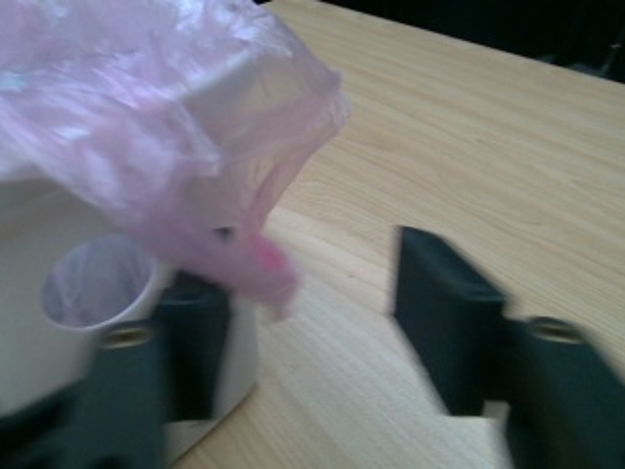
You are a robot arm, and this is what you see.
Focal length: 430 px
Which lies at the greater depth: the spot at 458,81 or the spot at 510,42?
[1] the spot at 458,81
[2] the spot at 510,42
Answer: 2
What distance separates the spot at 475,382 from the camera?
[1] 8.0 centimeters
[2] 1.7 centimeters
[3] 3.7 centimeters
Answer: 1
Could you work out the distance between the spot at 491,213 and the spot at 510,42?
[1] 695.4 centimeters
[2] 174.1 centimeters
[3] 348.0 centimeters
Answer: 2
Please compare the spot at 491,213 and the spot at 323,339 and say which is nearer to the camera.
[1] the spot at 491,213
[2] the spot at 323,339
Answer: 2
